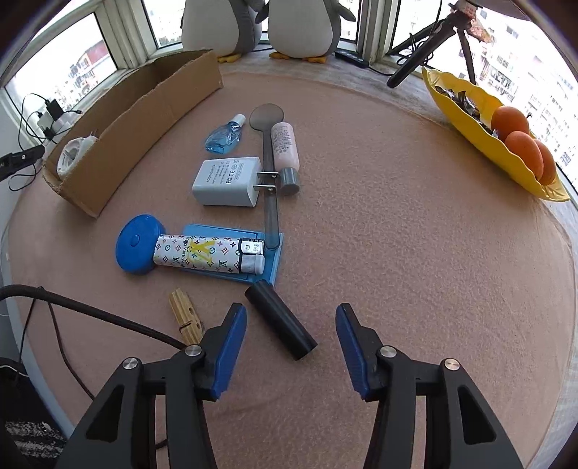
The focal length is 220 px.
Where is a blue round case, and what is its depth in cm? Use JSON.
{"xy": [136, 244], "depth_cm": 14.4}
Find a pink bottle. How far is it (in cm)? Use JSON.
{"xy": [285, 148], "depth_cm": 16.4}
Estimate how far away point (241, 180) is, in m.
0.15
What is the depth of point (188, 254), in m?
0.14
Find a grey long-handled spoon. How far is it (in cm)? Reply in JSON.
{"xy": [269, 159], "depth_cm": 17.1}
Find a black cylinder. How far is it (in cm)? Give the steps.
Pixel: (280, 319)
Edges: (253, 284), (308, 353)
Apparent span = √((308 - 253)² + (353 - 284)²) = 88 px
Real span ≈ 5.1 cm
Distance = focal length × real span / apparent span = 220 × 5.1 / 88 = 12.8 cm
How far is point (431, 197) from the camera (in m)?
0.17
